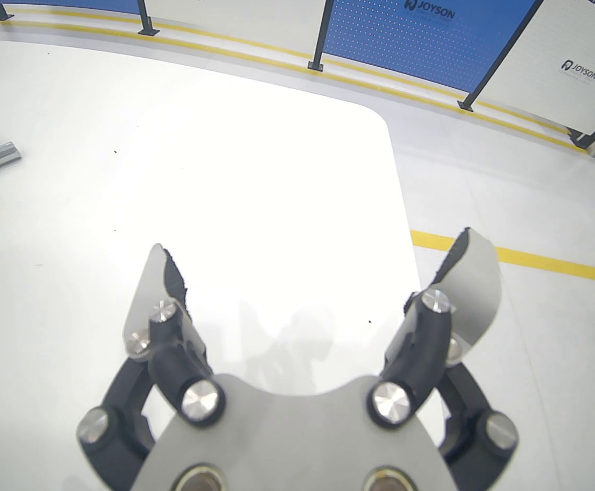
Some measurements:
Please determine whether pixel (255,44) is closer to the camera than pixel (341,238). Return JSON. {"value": false}
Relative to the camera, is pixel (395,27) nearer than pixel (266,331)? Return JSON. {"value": false}
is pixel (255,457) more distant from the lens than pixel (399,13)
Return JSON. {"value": false}
